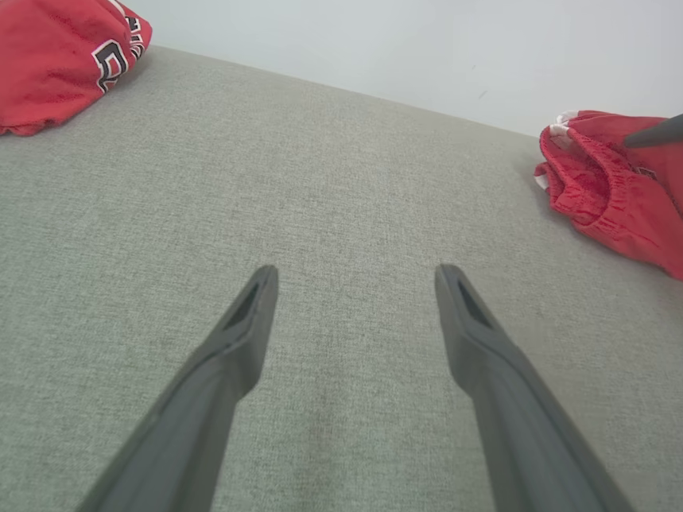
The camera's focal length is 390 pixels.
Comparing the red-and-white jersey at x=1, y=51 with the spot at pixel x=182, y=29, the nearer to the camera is the red-and-white jersey at x=1, y=51.
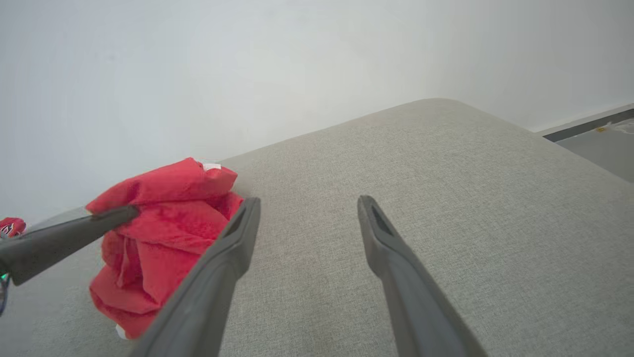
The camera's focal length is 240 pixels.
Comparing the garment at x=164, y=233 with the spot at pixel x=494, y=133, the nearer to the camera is the garment at x=164, y=233.
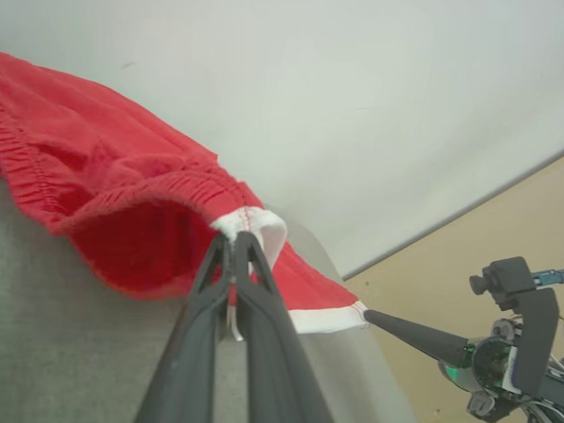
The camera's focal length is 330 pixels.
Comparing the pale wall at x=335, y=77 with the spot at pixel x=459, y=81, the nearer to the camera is the pale wall at x=335, y=77.
